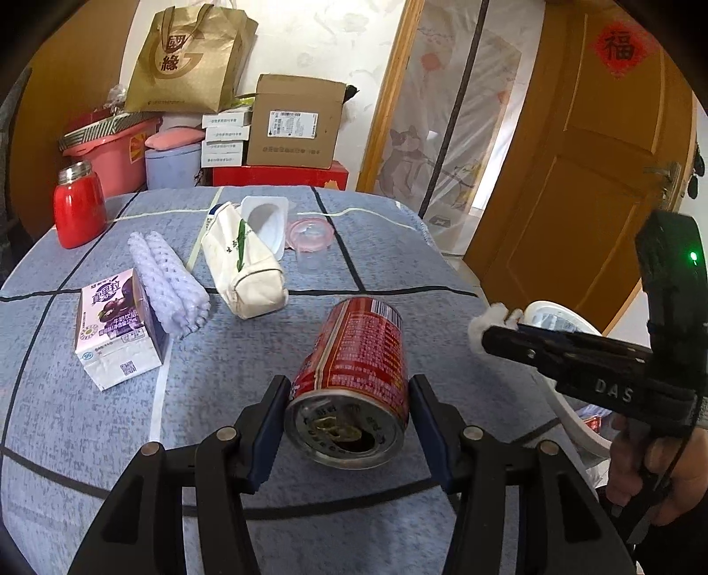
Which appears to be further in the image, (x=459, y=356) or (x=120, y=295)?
(x=459, y=356)

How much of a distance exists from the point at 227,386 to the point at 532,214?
1300mm

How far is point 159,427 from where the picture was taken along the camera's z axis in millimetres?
112

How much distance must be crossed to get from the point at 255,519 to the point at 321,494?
36 mm

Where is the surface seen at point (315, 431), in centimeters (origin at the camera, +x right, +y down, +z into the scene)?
(-1.4, 4.9, 10.1)

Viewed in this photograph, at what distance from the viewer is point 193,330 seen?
16.5 cm

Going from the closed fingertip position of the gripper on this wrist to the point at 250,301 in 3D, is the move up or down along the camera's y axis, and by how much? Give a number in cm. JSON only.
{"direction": "up", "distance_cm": 4.0}

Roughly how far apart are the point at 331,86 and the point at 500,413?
2.555ft

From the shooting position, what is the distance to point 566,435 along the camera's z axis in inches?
6.30

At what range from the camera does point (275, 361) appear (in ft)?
0.555

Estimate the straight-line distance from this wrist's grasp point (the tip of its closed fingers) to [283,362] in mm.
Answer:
58

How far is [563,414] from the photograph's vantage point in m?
0.178

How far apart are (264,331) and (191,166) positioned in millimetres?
679

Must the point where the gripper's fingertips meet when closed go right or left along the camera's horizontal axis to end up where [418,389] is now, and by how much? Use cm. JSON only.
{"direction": "right", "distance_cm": 2.7}

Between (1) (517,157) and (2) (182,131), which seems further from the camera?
(1) (517,157)

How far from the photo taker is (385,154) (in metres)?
1.101

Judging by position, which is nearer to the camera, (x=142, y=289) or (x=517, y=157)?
(x=142, y=289)

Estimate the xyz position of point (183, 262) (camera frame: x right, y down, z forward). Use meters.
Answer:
(-0.158, -0.045, 0.220)

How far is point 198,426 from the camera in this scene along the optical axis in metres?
0.121

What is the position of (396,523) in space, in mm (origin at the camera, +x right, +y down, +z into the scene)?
(23, 107, 104)

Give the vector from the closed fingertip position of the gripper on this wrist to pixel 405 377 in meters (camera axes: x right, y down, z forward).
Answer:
(0.024, -0.005, -0.015)

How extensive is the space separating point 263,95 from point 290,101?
0.247ft

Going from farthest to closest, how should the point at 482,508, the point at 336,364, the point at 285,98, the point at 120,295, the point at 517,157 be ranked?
the point at 517,157 → the point at 285,98 → the point at 120,295 → the point at 336,364 → the point at 482,508

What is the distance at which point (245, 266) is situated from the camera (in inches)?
6.74

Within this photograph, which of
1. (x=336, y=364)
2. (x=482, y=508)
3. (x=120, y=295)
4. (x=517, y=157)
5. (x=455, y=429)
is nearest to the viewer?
(x=482, y=508)

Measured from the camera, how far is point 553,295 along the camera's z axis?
81.2 centimetres

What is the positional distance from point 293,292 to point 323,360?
0.124 meters
